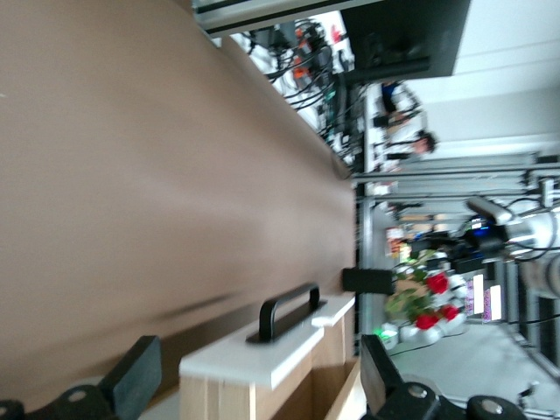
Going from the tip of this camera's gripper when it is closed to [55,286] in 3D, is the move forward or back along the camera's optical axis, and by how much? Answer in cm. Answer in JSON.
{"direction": "forward", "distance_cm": 12.6}

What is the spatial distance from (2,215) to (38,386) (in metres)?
0.143

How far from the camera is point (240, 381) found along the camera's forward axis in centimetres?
26.2

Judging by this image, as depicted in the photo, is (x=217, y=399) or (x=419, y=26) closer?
(x=217, y=399)

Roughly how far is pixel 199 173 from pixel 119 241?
0.547ft

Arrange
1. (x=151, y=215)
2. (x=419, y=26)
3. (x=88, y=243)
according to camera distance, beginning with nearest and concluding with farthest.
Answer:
1. (x=88, y=243)
2. (x=151, y=215)
3. (x=419, y=26)

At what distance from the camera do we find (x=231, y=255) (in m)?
0.569

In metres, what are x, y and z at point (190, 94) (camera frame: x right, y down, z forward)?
(-0.127, -0.163, 0.464)

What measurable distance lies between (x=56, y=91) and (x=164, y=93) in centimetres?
14.3

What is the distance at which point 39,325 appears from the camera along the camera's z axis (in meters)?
0.277

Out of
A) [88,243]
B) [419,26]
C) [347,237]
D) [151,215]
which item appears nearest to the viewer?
[88,243]

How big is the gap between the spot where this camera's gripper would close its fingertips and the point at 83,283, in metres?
0.232

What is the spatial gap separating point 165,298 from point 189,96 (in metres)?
0.270

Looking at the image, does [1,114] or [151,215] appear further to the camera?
[151,215]

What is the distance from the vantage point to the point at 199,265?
487mm

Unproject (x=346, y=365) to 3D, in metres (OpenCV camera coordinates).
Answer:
(0.102, 0.240, 0.536)

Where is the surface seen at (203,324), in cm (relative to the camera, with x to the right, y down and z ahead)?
(-11.6, 16.1, 49.4)

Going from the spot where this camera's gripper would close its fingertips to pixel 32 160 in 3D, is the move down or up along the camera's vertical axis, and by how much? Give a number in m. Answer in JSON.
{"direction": "up", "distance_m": 0.106}

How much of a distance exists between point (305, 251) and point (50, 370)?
2.306 ft

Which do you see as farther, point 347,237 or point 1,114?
point 347,237

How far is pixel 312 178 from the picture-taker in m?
1.005

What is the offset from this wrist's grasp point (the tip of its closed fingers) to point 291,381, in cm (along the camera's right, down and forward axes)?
(2.3, 17.7, 31.8)

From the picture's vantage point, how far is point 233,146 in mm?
573

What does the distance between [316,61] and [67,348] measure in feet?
2.744

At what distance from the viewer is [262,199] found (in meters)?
0.683

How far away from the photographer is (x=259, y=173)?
0.669m

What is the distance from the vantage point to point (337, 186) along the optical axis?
130.3 centimetres
